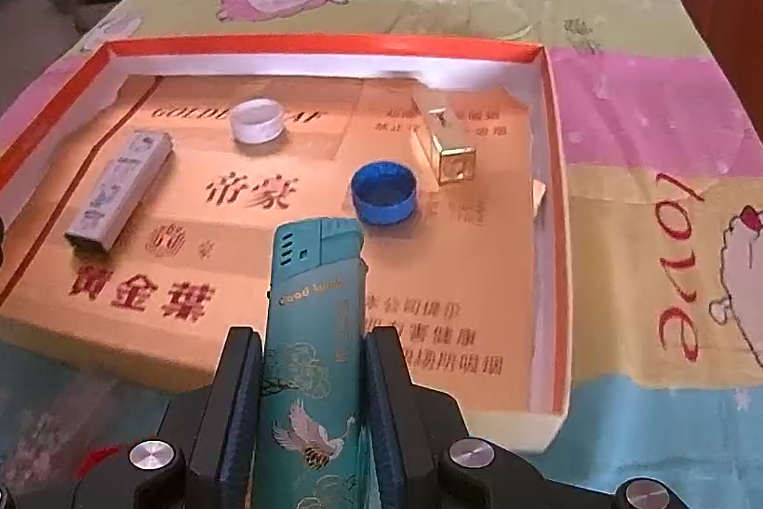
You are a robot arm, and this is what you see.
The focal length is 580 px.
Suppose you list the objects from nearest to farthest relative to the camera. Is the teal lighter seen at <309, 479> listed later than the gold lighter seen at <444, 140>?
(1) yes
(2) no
(2) no
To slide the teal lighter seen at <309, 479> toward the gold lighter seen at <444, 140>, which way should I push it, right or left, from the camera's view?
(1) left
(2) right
(2) right
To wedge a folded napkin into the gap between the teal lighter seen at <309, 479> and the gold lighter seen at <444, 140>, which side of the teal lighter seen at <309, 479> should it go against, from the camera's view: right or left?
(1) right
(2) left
(1) right
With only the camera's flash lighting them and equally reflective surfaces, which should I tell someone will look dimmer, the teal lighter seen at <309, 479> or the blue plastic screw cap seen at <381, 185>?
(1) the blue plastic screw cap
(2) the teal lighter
(1) the blue plastic screw cap
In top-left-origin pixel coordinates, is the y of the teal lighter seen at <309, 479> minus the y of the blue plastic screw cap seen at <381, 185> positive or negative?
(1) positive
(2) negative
(1) positive
